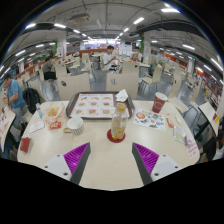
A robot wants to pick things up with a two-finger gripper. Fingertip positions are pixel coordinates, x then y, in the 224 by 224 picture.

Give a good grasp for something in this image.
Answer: [[111, 109], [129, 116]]

